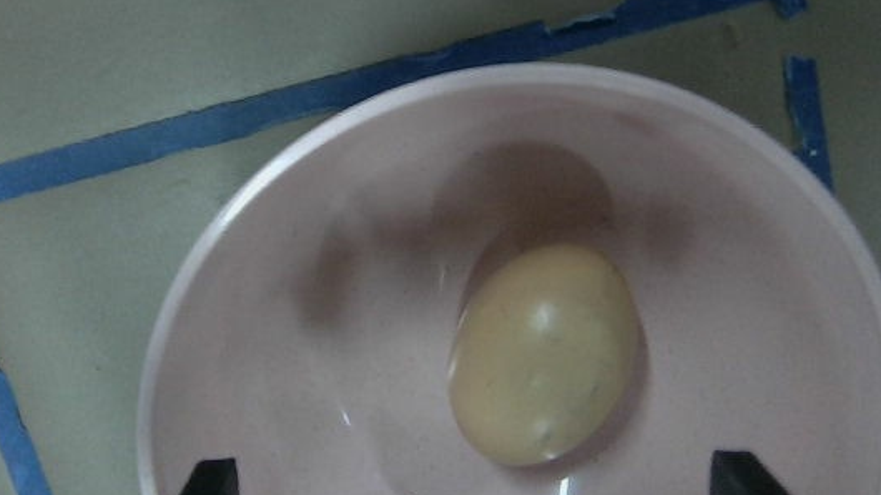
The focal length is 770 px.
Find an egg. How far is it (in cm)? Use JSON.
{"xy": [549, 329], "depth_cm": 17.9}
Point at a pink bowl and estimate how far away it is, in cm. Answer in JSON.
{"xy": [298, 359], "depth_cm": 19.6}
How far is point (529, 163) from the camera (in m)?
0.193
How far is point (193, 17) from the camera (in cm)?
19.8
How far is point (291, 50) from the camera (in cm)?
20.0
